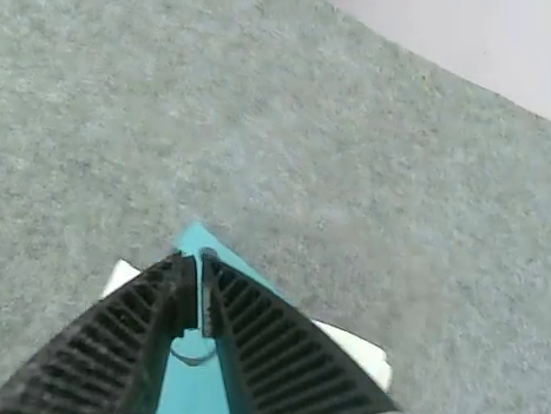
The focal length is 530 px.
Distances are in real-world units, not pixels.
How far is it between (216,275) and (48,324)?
0.14m

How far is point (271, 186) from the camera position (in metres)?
0.31

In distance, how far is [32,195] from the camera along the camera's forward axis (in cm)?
25.0

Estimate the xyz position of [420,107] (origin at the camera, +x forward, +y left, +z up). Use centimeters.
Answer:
(38.0, -10.2, 7.0)

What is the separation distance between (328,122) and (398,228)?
0.263 ft

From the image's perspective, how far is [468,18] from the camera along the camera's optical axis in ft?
2.20

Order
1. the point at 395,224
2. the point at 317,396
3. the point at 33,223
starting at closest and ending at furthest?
1. the point at 317,396
2. the point at 33,223
3. the point at 395,224

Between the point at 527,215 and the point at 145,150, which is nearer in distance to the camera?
the point at 145,150

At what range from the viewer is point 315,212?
1.037ft

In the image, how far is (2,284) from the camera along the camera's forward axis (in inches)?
9.19

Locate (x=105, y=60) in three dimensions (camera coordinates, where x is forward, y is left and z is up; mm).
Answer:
(289, 94, 81)

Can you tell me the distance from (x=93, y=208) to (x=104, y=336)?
0.17 meters

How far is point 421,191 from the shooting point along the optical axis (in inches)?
14.03

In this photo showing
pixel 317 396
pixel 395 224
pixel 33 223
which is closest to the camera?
pixel 317 396

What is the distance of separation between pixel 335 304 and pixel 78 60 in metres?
0.20

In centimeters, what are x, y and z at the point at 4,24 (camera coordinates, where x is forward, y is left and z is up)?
(27.0, 14.1, 9.5)

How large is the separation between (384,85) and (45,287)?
0.25 meters

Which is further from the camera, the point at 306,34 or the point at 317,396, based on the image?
the point at 306,34

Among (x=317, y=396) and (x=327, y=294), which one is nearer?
(x=317, y=396)

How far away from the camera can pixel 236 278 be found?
0.407 ft

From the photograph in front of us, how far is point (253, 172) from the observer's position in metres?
0.31

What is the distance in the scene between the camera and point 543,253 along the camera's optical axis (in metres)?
0.39

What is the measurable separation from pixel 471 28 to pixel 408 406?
1.691 ft
